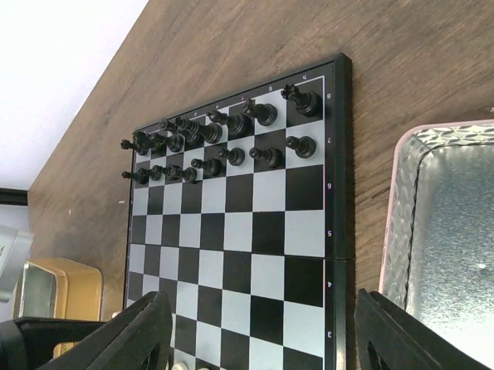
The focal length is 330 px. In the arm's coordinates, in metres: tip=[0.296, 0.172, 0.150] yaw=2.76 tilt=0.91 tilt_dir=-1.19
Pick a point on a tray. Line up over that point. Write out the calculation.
Tray: at (453, 266)
Where the gripper would land: (394, 284)
Gap right in the picture ~ 0.024 m
Gap up in the picture ~ 0.010 m
Picture right, in the arm's axes = (cos(yaw), sin(yaw)) = (cos(2.76), sin(2.76)) = (-0.928, 0.372)
Picture up, in the arm's axes = (-sin(yaw), cos(yaw)) = (-0.372, -0.928)
Move = gap right * picture right + gap up * picture up = 0.024 * (-0.928, 0.372) + 0.010 * (-0.372, -0.928) = (-0.026, 0.000) m
Goal = tip + move = (0.296, 0.172) + (-0.026, 0.000) = (0.270, 0.172) m
Distance to move = sqrt((-0.026)**2 + 0.000**2) = 0.026 m
Already lined up (within 0.02 m)? 0.026 >= 0.02, so no
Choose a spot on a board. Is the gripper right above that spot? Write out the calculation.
Board: at (247, 245)
Where the gripper would land: (394, 284)
Gap right in the picture ~ -0.118 m
Gap up in the picture ~ 0.022 m
Picture right, in the arm's axes = (cos(yaw), sin(yaw)) = (cos(2.76), sin(2.76)) = (-0.928, 0.372)
Picture up, in the arm's axes = (-sin(yaw), cos(yaw)) = (-0.372, -0.928)
Move = gap right * picture right + gap up * picture up = -0.118 * (-0.928, 0.372) + 0.022 * (-0.372, -0.928) = (0.101, -0.064) m
Goal = tip + move = (0.296, 0.172) + (0.101, -0.064) = (0.397, 0.108) m
Distance to move = sqrt(0.101**2 + (-0.064)**2) = 0.120 m
Lined up (within 0.02 m)? 0.120 >= 0.02, so no
